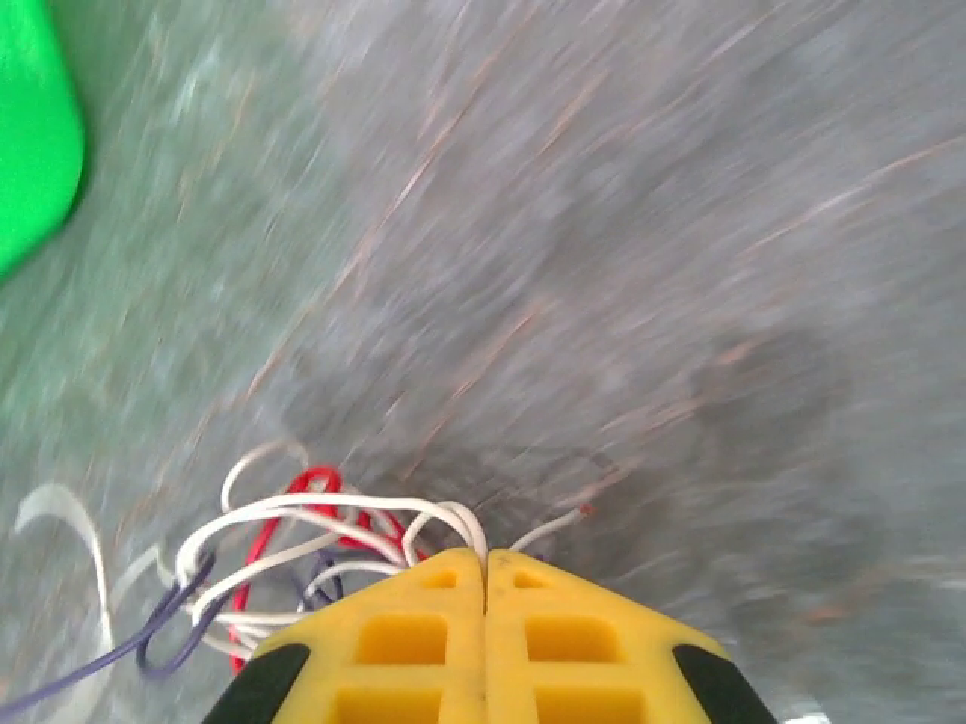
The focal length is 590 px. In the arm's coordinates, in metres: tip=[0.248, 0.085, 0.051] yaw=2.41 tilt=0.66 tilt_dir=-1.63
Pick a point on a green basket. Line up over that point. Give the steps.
Green basket: pixel (41, 131)
Going straight down, the gripper lands at: (573, 523)
Offset right in the image ~ -0.166 m
Offset up in the image ~ 0.112 m
Image right, in the arm's axes = (cos(yaw), sin(yaw)) = (cos(2.41), sin(2.41)) = (-0.744, 0.668)
Image up, in the arm's axes = (-sin(yaw), cos(yaw)) = (-0.668, -0.744)
Move = offset right * image right + offset up * image up = -0.166 * (-0.744, 0.668) + 0.112 * (-0.668, -0.744) = (0.049, -0.194) m
Goal = tip + move = (0.248, 0.085) + (0.049, -0.194) = (0.297, -0.109) m
Length of the move = sqrt(0.049**2 + (-0.194)**2) = 0.200 m
Lined up to begin with (within 0.02 m)? 0.200 >= 0.02, so no
